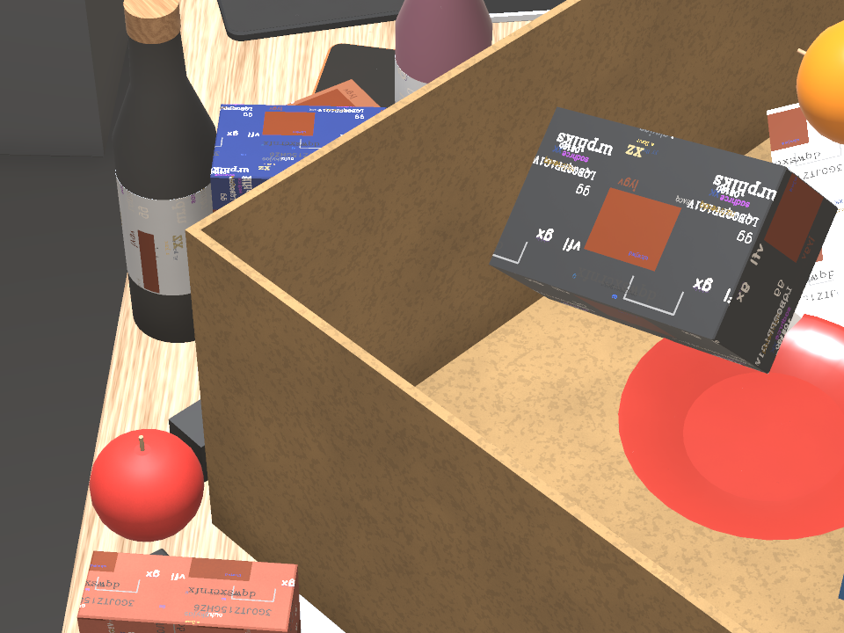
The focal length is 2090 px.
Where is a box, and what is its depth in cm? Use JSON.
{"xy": [665, 236], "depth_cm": 106.9}
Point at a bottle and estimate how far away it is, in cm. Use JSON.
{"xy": [161, 170], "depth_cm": 118.1}
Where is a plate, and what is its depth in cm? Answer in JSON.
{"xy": [743, 434], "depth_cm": 108.9}
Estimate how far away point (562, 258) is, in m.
1.105
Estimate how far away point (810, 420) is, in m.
1.091
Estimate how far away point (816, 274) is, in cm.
121.1
